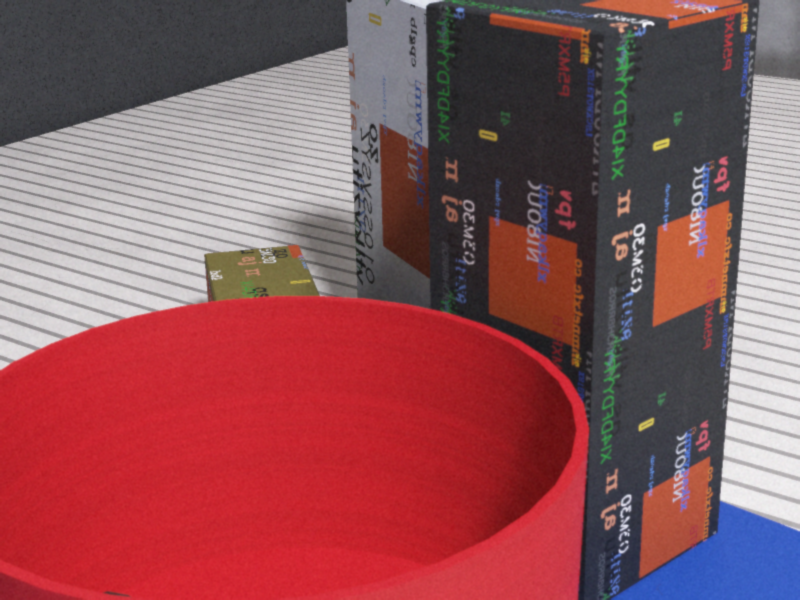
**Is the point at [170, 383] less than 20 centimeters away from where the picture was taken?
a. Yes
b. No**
b. No

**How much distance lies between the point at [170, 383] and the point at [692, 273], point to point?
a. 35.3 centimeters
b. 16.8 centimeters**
b. 16.8 centimeters

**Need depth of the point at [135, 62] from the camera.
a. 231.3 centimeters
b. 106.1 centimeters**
b. 106.1 centimeters

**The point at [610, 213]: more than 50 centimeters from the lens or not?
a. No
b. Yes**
a. No

